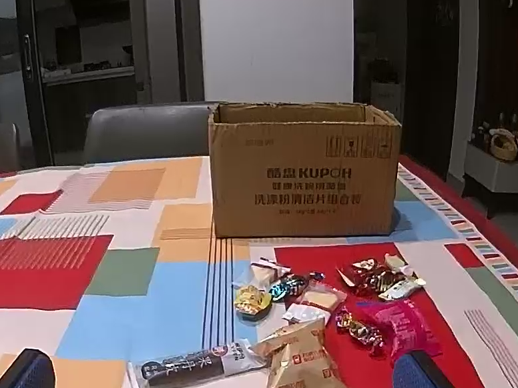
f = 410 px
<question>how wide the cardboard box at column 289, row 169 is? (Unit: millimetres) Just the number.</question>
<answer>228</answer>
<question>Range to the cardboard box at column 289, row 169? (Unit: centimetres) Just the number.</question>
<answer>48.2</answer>
